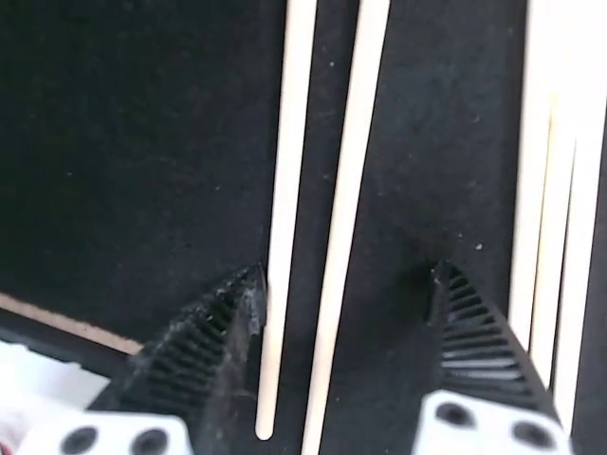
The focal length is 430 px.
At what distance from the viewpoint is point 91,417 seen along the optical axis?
0.074m

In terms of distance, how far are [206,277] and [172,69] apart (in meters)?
0.054

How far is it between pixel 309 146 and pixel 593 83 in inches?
2.67

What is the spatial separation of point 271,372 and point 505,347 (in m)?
0.074

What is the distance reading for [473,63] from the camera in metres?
0.098

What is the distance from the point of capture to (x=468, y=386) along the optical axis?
0.261 ft

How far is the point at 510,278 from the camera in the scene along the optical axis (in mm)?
123

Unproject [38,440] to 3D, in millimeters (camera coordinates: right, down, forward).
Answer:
(-42, 36, 70)

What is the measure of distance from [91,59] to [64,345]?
79mm

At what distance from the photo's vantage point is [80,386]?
0.393ft

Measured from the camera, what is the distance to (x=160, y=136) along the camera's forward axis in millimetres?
102

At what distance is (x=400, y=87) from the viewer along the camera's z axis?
9.9cm

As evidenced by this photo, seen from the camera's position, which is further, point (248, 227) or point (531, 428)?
point (248, 227)

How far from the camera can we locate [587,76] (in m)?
0.100

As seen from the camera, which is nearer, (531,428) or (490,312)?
(531,428)

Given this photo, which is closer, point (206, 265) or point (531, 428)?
point (531, 428)

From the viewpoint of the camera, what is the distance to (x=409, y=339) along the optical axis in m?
0.130

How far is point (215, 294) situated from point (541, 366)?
0.343 ft

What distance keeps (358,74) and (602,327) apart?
0.110 m

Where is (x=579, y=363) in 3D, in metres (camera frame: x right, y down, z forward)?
(0.091, 0.046, 0.138)

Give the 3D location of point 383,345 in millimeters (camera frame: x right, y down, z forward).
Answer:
(26, 38, 131)
